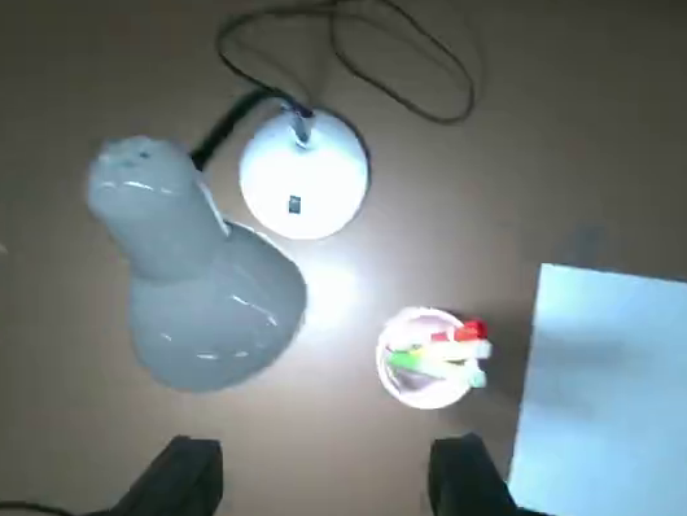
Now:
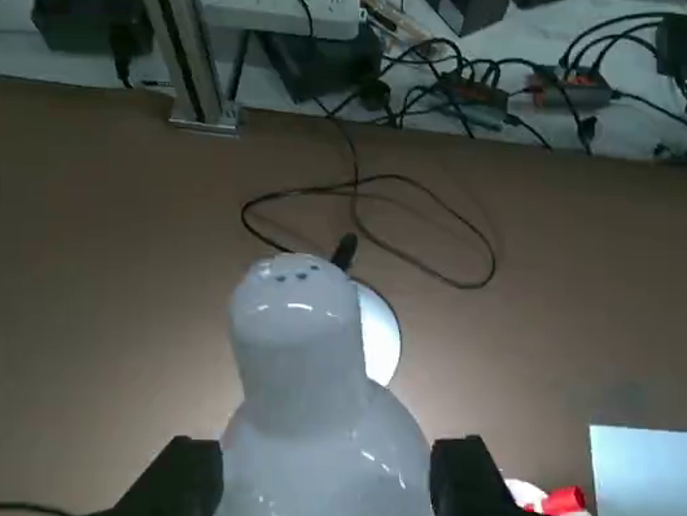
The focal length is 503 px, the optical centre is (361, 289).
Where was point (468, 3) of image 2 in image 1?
out of view
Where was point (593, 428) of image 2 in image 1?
[543, 269]
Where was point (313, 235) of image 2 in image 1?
[290, 64]
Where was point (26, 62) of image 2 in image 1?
out of view
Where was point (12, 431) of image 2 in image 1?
[43, 243]
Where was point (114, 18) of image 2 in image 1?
out of view
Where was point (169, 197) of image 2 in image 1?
[149, 22]
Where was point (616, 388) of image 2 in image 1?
[577, 232]
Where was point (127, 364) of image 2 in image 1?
hidden
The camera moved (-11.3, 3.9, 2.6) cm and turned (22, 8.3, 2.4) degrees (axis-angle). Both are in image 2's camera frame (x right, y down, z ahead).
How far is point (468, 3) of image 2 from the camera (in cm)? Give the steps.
In image 1: out of view, so can't triangulate
Depth by eye ≈ 64.7 cm
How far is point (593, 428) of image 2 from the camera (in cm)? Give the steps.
In image 1: (543, 269)
Lens distortion: small
Corrected for the turn = (543, 269) rotated by (-22, -8.3, -2.4) degrees = (474, 460)
Shift in x = 474 - 593 = -119 px
Pixels from centre = 474 - 361 = 113 px
Depth = (focal length · move right - pixels from centre · move ahead) / shift = (503 · (-11.3) - 113 · 2.6) / (-119) = (-5683.9 - 293.8) / (-119) = -5977.7 / (-119) = 50.2 cm
